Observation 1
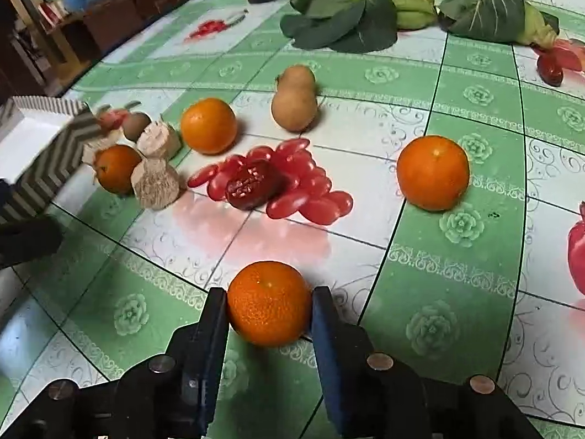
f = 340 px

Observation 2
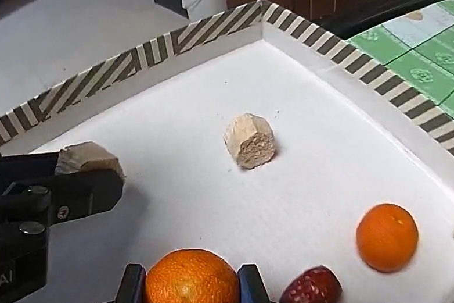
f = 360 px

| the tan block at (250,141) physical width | 2.5 cm. |
